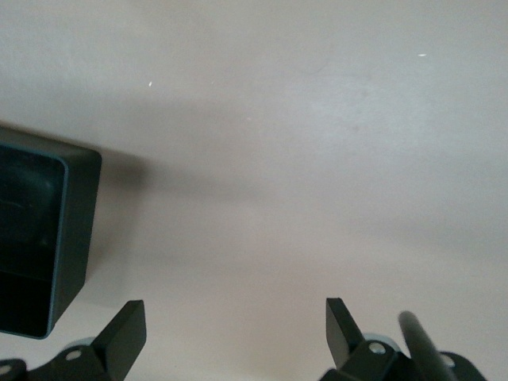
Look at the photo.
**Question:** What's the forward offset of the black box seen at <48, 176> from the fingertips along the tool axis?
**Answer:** 27 cm

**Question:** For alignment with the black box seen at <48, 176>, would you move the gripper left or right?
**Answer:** Left

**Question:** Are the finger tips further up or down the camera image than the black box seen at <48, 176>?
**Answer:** Down

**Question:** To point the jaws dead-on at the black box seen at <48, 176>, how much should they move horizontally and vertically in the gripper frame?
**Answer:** 27 cm to the left and 5 cm up

